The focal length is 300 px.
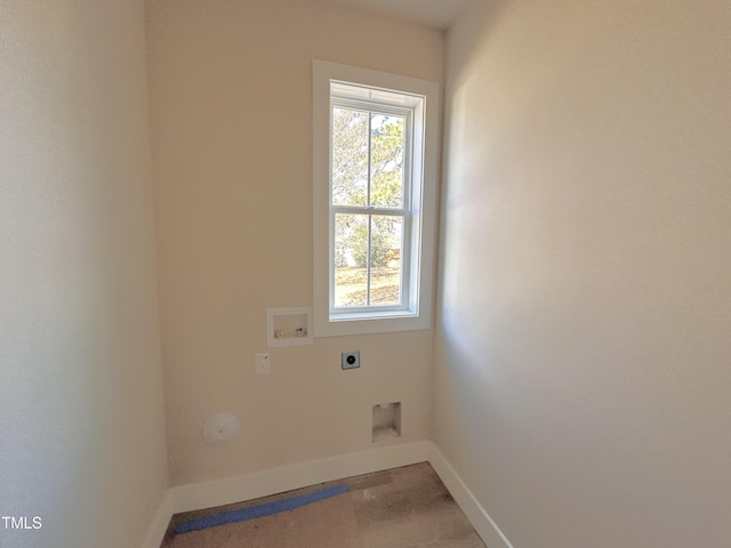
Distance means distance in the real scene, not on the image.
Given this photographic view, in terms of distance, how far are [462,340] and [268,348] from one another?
1.03 meters

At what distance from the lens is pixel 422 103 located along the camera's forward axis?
173 cm

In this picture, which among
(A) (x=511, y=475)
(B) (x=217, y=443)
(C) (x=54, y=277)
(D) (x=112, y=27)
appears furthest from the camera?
(B) (x=217, y=443)

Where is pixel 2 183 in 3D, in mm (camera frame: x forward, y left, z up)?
(635, 772, 193)

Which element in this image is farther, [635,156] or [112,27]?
[112,27]

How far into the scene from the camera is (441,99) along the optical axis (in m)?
1.73

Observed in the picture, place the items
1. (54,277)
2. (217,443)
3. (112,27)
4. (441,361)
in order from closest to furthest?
1. (54,277)
2. (112,27)
3. (217,443)
4. (441,361)

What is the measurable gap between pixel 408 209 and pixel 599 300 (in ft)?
3.73

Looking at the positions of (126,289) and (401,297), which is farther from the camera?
(401,297)

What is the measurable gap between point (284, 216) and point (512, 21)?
1.31 m

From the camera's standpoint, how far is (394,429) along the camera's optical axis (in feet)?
6.31

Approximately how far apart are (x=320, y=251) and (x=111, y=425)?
3.51 ft

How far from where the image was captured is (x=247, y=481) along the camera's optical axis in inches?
62.8

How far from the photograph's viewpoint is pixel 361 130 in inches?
68.7

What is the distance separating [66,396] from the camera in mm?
819

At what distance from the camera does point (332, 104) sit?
1680mm

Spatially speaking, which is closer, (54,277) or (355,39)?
(54,277)

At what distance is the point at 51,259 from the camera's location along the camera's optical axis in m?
0.78

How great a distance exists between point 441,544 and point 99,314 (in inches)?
67.2

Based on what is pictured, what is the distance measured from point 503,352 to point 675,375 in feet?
1.97

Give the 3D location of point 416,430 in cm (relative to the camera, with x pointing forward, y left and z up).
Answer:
(190, -32, -100)

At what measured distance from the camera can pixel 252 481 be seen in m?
1.60

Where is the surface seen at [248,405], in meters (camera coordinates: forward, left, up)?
(1.58, 0.62, -0.70)
